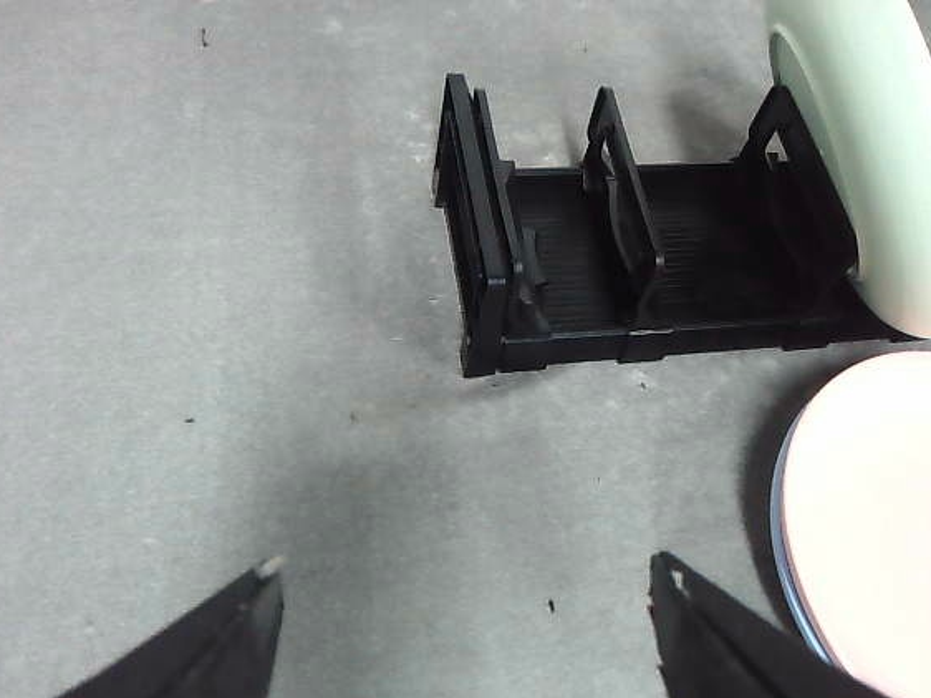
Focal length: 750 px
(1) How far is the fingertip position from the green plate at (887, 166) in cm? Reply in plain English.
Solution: About 24.3 cm straight-line.
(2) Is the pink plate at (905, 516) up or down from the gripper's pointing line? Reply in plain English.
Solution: It's down.
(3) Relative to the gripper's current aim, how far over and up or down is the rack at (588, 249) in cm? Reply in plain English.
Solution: Translate 6.4 cm right and 0.4 cm up.
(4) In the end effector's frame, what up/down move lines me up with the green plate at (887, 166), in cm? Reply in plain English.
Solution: Move 5.4 cm up.
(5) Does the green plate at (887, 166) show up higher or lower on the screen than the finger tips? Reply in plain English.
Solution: The green plate at (887, 166) is higher in the picture.
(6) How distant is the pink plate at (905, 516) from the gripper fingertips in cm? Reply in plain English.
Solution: Distance is 31.3 cm.
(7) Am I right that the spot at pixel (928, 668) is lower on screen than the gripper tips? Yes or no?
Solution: Yes.
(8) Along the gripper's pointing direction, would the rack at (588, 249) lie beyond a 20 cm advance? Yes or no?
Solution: yes
